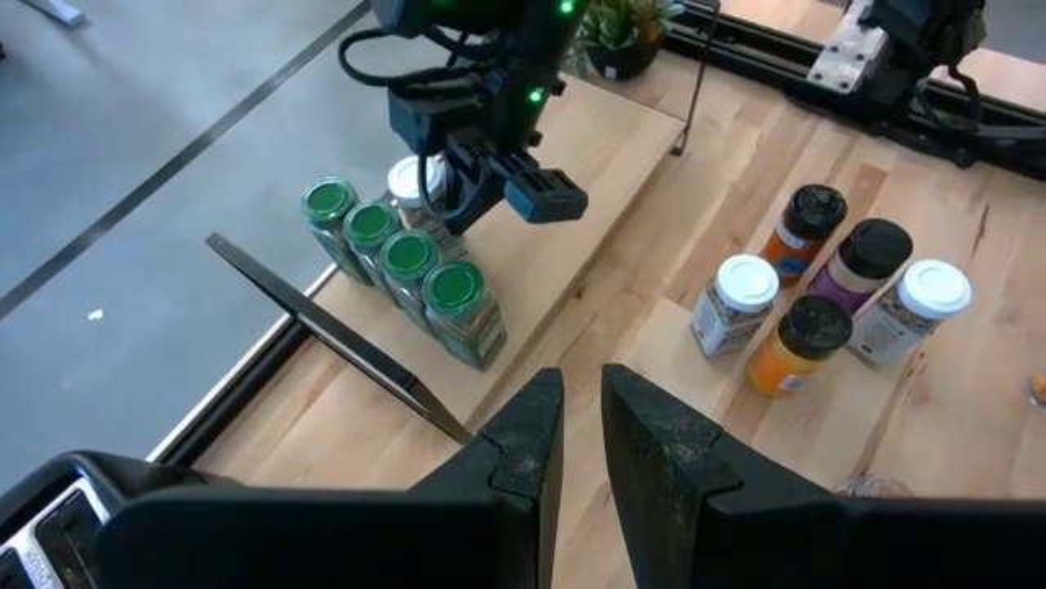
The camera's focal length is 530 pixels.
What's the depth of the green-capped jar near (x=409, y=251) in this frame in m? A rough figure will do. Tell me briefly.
0.39 m.

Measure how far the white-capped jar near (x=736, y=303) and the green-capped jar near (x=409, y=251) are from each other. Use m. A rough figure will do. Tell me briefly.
Roughly 0.25 m.

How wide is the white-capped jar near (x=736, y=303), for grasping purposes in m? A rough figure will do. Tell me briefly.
I'd put it at 0.05 m.

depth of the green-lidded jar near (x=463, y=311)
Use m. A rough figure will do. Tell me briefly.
I'd say 0.36 m.

